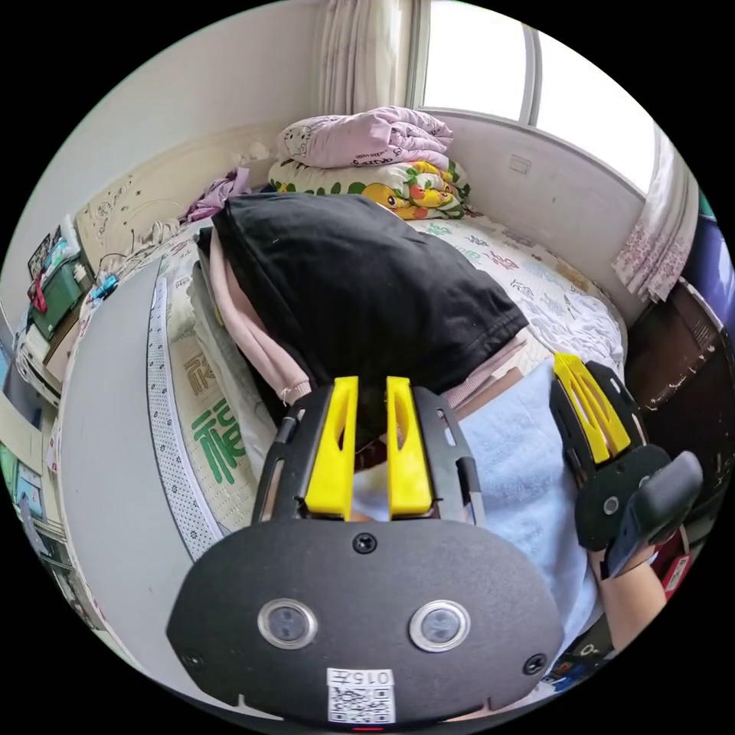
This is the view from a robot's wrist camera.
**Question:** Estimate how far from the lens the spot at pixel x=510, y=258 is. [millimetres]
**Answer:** Approximately 642 millimetres.

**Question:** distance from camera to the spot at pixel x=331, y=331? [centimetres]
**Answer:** 18.5 centimetres.

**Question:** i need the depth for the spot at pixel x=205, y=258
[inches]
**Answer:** The spot at pixel x=205, y=258 sits about 9.8 inches away.

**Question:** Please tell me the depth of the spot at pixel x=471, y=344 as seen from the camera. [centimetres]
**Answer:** The spot at pixel x=471, y=344 sits about 18.9 centimetres away.

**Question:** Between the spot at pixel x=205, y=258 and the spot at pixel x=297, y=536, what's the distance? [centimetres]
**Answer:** That's roughly 38.6 centimetres.

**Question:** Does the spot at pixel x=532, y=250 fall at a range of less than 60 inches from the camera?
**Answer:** yes

